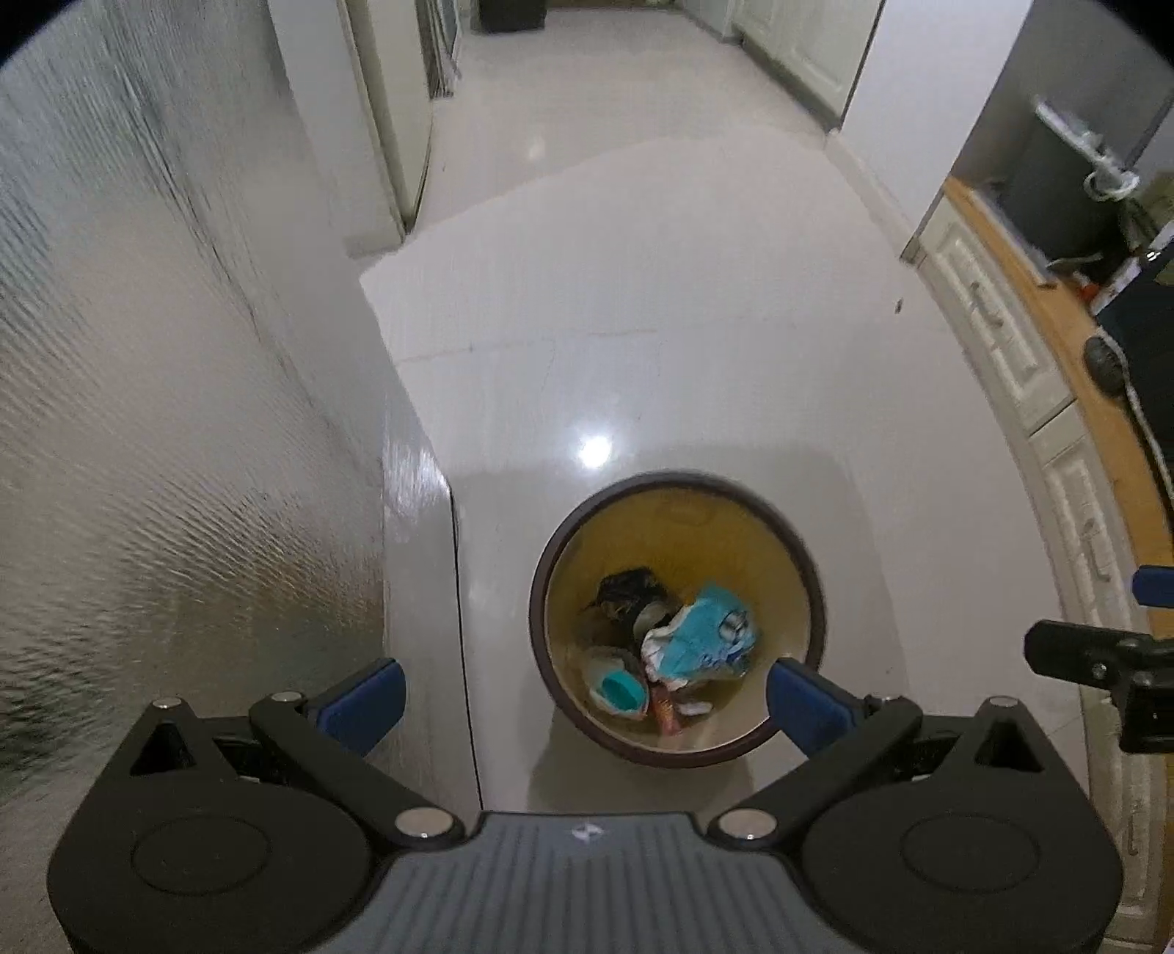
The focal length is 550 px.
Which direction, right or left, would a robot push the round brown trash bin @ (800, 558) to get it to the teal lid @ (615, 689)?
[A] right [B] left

B

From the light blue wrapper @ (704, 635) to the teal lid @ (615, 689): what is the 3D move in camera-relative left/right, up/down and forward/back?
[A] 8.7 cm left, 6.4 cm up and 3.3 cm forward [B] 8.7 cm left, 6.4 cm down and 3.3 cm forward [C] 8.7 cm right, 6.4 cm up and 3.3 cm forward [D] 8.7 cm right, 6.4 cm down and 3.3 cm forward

B

